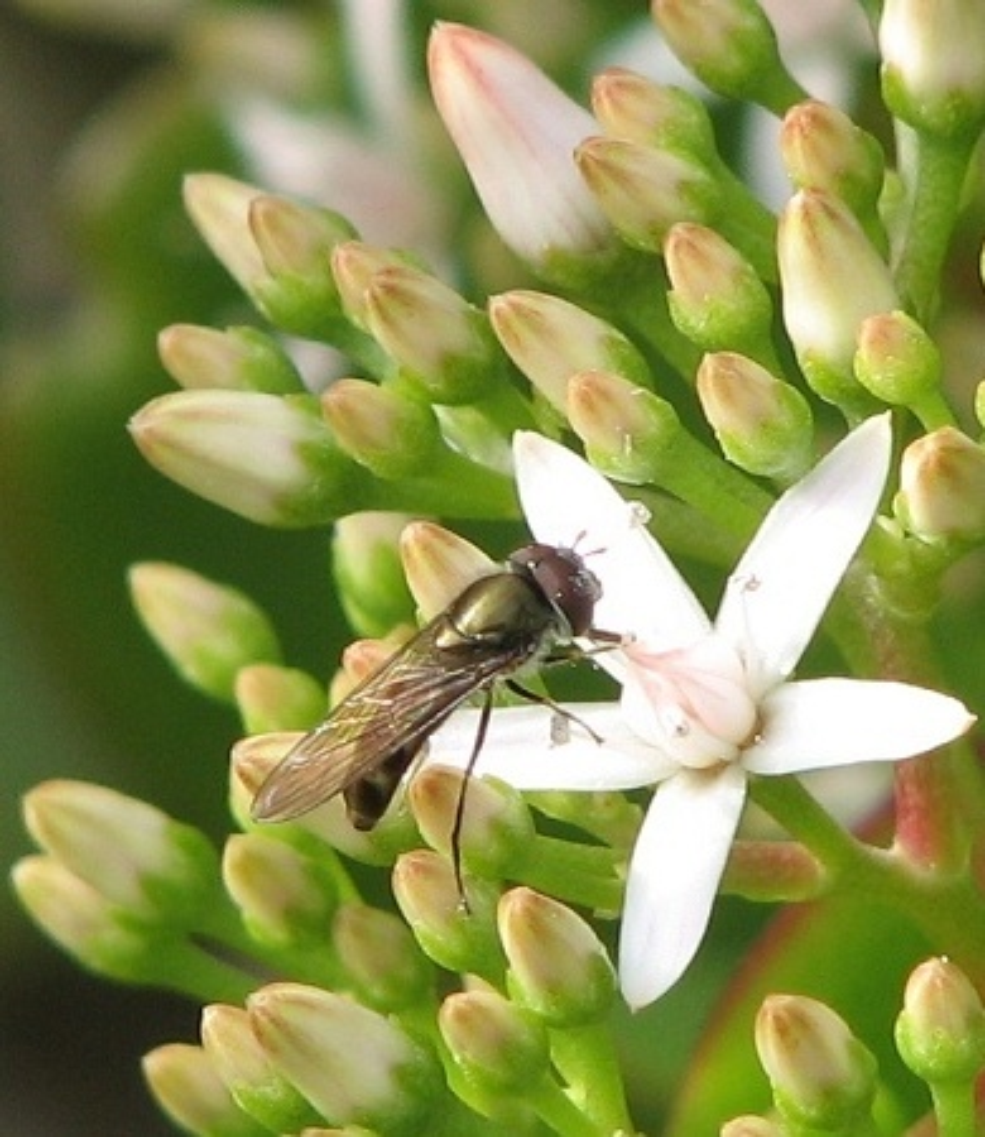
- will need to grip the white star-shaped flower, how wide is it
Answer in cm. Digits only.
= 1.3
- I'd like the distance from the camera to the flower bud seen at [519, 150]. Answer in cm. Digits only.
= 8.7
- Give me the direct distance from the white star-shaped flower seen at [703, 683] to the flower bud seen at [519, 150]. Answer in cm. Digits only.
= 1.3
